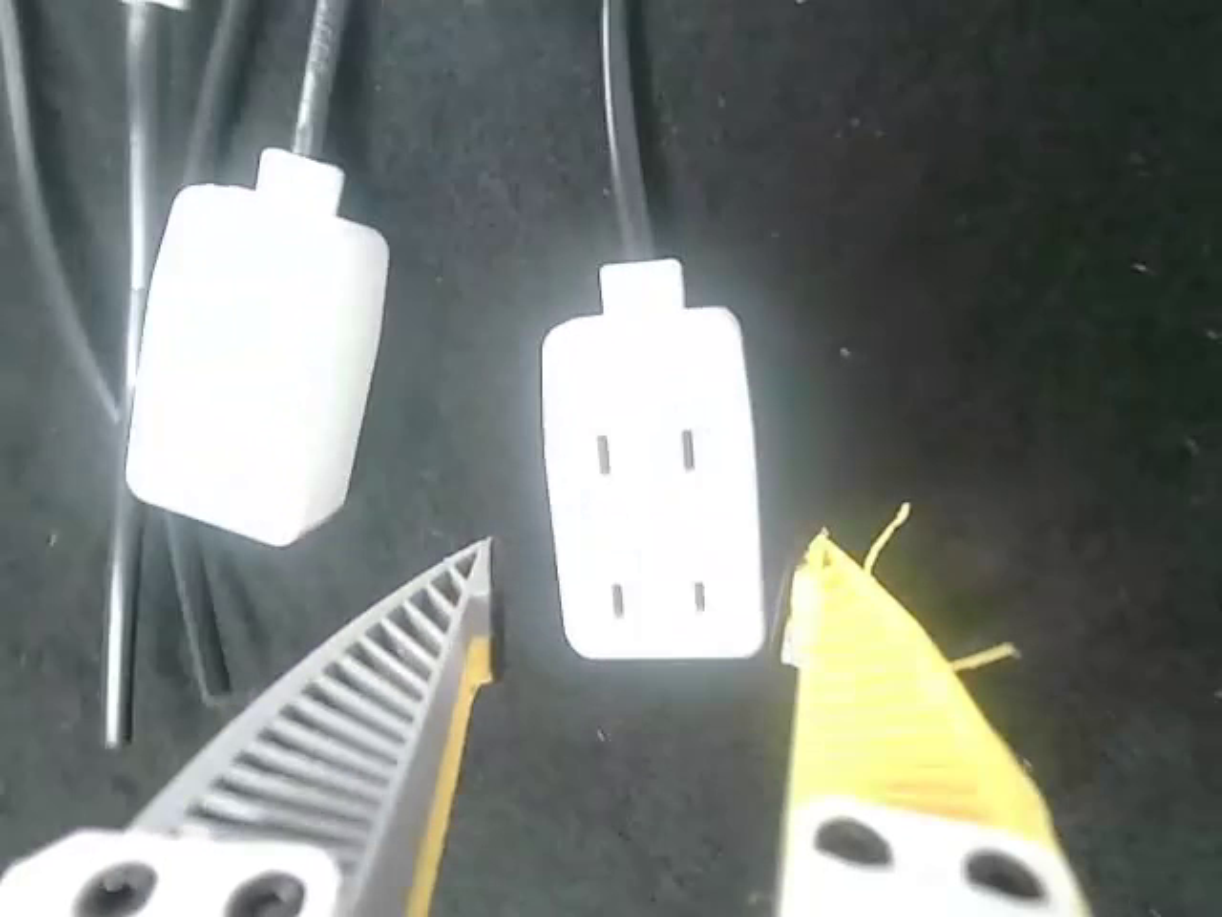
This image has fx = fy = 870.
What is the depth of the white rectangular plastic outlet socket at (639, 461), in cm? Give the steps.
Physical size ≈ 2.7 cm
Endpoints: (545, 468), (755, 454)
Apparent size = sqrt((755 - 545)^2 + (468 - 454)^2) = 210 px
Depth = focal length * physical size / apparent size = 870 * 2.7 / 210 = 11.2 cm
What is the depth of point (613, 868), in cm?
16.4
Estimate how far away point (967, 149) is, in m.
0.12
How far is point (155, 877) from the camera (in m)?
0.07
